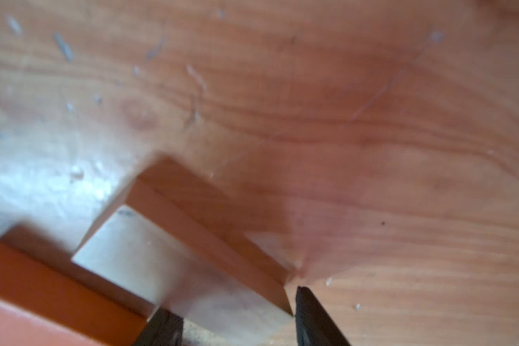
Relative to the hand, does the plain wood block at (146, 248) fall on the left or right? left
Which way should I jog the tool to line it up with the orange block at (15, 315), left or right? left
